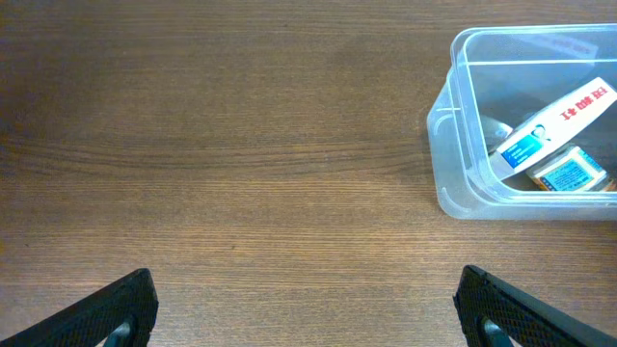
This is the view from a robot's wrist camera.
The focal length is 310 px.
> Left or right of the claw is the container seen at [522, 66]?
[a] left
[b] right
[b]
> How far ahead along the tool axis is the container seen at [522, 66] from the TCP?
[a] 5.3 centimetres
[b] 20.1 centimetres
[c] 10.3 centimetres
[b]
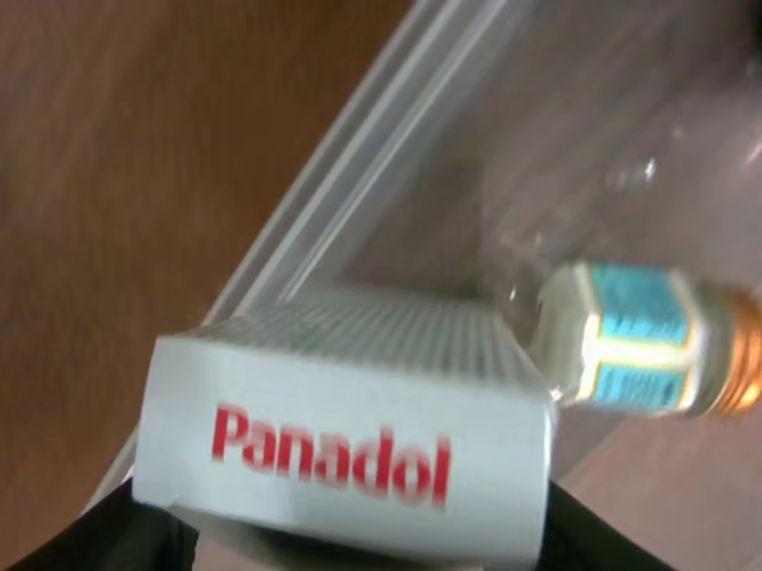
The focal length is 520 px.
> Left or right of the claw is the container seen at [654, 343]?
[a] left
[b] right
[b]
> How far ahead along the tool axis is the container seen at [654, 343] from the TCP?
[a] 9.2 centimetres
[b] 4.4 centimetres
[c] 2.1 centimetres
[b]
